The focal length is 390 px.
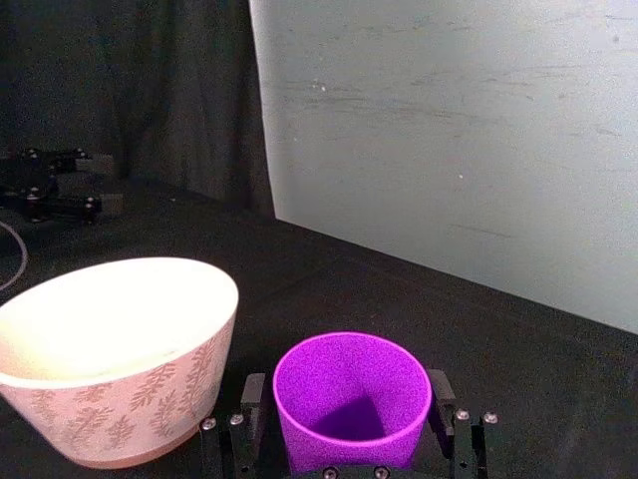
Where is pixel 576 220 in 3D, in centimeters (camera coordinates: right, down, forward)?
(39.4, -3.1, 59.4)

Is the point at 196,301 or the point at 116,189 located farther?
the point at 116,189

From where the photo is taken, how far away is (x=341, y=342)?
160mm

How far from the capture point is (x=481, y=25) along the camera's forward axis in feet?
1.977

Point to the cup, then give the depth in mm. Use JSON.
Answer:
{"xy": [350, 395], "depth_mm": 164}

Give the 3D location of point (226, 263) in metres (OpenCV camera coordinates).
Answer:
(-0.109, 0.028, 0.468)

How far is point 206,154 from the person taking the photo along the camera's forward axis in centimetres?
93.2

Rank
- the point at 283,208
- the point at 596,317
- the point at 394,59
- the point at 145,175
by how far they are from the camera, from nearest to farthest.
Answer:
the point at 596,317
the point at 394,59
the point at 145,175
the point at 283,208

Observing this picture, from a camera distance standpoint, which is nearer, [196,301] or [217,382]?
[217,382]

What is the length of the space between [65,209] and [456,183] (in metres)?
0.596

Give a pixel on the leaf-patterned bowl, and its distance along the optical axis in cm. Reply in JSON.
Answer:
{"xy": [121, 399], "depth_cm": 17.2}

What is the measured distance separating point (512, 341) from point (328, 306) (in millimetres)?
163

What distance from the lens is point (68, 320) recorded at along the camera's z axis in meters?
0.254

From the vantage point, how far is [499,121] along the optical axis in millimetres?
624

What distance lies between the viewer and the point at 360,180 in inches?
32.97

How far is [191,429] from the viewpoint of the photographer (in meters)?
0.221

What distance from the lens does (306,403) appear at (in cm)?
16.0

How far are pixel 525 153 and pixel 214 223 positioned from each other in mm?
495

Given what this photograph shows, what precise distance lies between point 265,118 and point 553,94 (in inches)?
24.63
